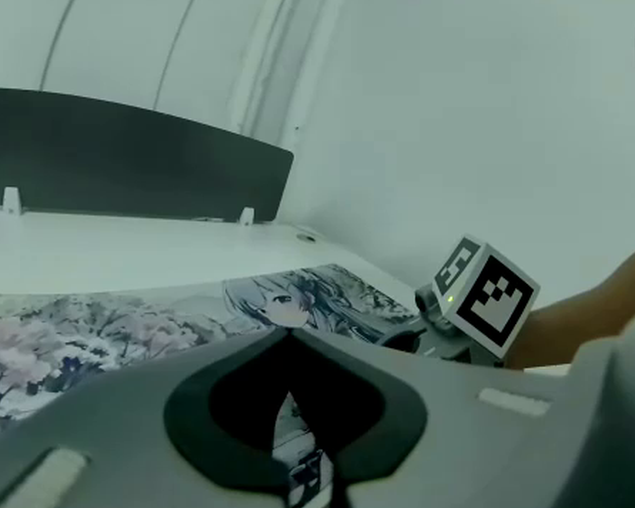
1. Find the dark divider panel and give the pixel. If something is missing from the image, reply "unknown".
<131, 160>
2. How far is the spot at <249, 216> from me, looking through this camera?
approx. 61.0 centimeters
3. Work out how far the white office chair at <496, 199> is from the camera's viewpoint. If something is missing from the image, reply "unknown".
unknown
